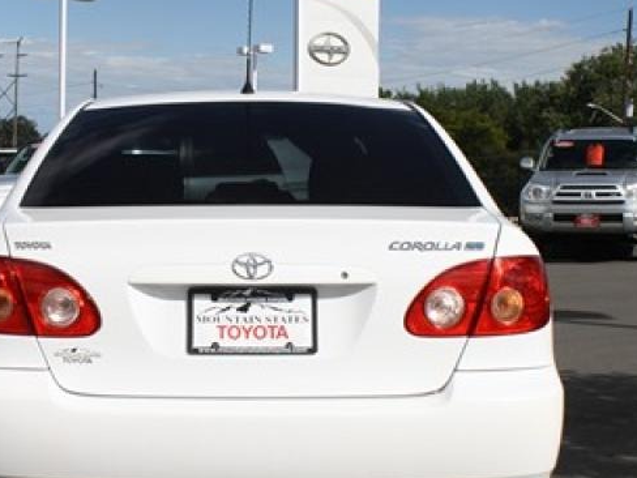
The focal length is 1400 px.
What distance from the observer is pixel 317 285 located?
4075 mm

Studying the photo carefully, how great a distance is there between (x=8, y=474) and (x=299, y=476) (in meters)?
0.83

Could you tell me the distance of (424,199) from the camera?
4641 millimetres

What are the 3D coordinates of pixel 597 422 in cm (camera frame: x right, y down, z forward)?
(148, 97, 760)

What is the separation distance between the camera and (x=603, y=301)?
14.4m

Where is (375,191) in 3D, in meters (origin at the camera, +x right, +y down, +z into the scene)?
(0.19, -0.16, 4.67)

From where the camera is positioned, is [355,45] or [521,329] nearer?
[521,329]

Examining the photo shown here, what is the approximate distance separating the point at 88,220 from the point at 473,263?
45.9 inches

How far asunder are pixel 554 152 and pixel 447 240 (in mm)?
18429

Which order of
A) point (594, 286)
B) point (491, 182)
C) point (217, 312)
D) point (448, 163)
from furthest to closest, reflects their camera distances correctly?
point (491, 182)
point (594, 286)
point (448, 163)
point (217, 312)

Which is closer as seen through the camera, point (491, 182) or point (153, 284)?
point (153, 284)

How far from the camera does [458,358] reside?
4.12 m

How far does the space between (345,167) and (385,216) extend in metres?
0.57

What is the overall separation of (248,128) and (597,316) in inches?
322

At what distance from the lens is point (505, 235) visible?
4342mm

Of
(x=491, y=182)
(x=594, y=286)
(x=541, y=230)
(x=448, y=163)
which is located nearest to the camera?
(x=448, y=163)

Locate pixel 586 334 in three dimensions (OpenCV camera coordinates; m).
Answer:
(2.14, 0.76, 11.39)

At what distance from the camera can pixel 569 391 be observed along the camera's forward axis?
8.57 meters

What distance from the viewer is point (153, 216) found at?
13.9 ft

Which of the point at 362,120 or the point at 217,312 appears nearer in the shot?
the point at 217,312

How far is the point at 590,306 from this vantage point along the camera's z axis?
13.8 m

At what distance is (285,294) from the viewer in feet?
13.4

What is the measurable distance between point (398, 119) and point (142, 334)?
1.63 metres
